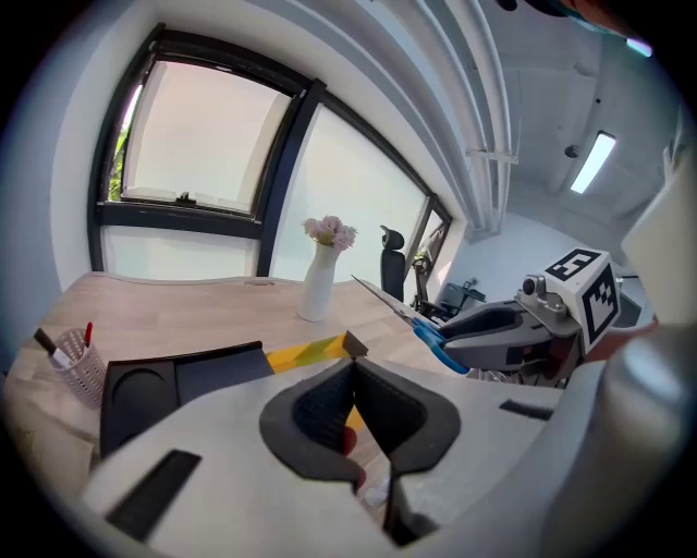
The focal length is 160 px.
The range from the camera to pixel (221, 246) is 74.5 centimeters.
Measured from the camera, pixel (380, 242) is 160.6 centimeters away.
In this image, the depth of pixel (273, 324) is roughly 42.7 centimeters.
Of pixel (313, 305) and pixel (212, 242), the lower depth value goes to pixel (313, 305).
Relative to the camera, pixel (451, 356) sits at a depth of 13.1 centimeters.
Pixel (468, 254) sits 293.4 centimeters from the camera.
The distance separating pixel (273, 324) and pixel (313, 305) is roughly 12.6 centimeters.
